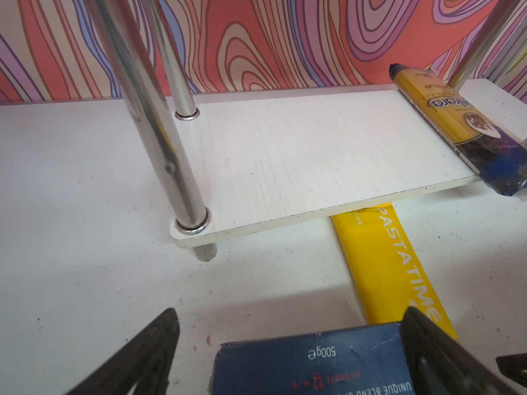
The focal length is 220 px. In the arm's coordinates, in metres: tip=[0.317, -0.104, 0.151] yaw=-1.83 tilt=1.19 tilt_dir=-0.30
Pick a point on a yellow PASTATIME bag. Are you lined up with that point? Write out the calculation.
Yellow PASTATIME bag: pixel (394, 286)
Where the gripper would land, going straight down: (274, 350)
Gap right in the image ≈ 0.121 m
Gap up in the image ≈ 0.057 m
Image right, in the arm's axes = (cos(yaw), sin(yaw)) = (cos(-1.83), sin(-1.83)) = (-0.256, -0.967)
Image up, in the arm's axes = (-sin(yaw), cos(yaw)) = (0.967, -0.256)
Move = gap right · image right + gap up · image up = 0.121 · (-0.256, -0.967) + 0.057 · (0.967, -0.256) = (0.024, -0.132) m
New position = tip + move = (0.317, -0.104) + (0.024, -0.132) = (0.341, -0.236) m
Distance to move = √(0.024² + (-0.132)²) = 0.134 m
Lined up (within 0.02 m)? 0.134 ≥ 0.02, so no
